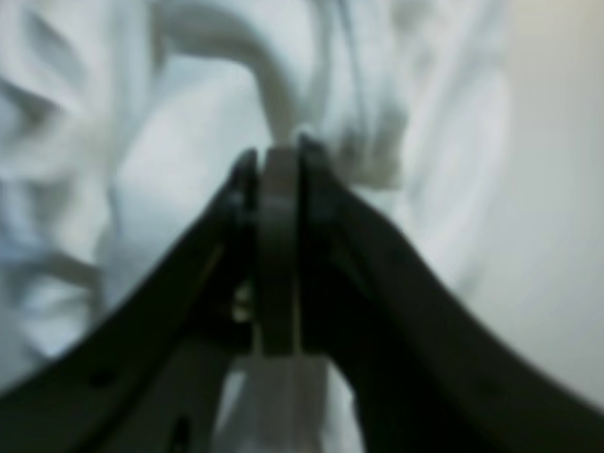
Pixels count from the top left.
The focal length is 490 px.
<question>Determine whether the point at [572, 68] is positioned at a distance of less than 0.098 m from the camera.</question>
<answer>no</answer>
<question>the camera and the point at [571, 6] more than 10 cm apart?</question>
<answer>yes</answer>
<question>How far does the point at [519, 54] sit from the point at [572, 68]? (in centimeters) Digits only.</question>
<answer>2.2</answer>
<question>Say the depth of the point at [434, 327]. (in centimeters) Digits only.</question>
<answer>6.7</answer>
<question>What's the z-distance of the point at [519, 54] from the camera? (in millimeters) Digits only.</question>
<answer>214</answer>
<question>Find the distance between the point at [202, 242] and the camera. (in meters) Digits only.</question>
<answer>0.086</answer>
